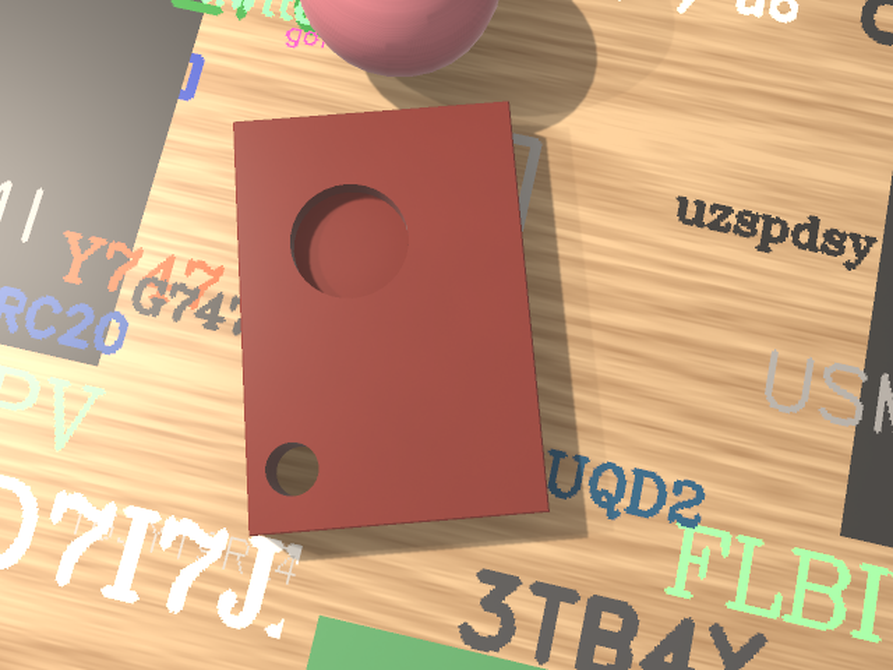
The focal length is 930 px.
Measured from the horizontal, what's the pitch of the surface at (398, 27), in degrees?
63 degrees
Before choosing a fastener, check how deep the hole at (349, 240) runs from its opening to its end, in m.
0.008 m
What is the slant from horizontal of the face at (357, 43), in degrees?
77 degrees
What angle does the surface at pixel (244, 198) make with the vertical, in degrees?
89 degrees
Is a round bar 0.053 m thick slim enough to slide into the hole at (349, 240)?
no
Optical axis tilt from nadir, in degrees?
11 degrees
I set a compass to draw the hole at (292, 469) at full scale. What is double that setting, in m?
0.016 m
